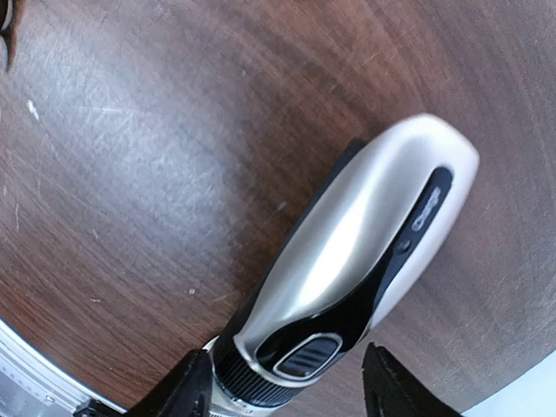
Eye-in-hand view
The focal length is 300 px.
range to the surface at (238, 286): 11.6cm.
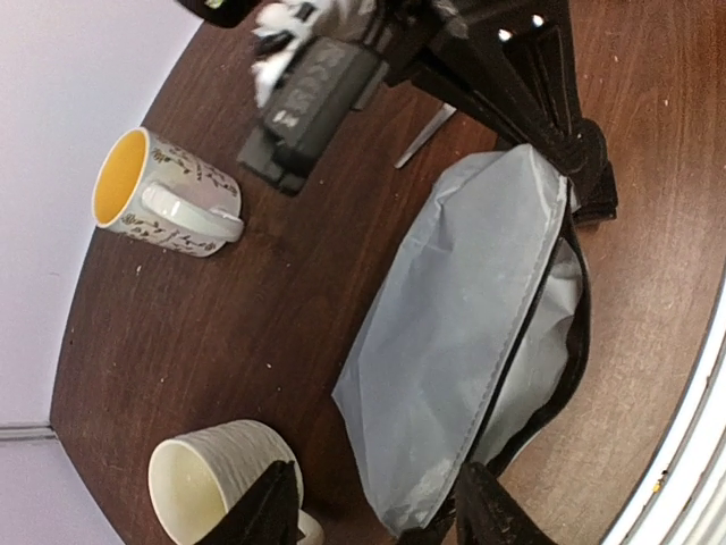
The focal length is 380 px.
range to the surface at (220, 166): 37.4cm.
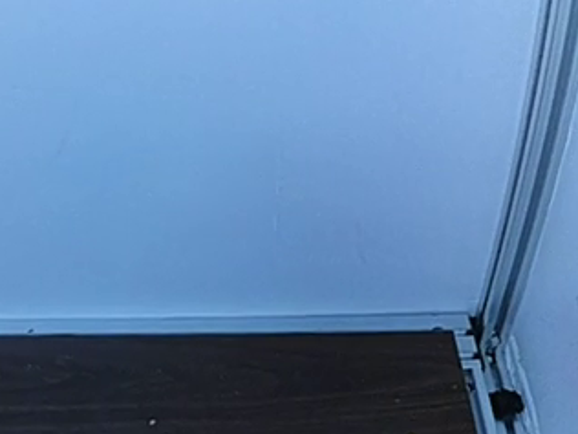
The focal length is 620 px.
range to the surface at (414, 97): 46.3cm.
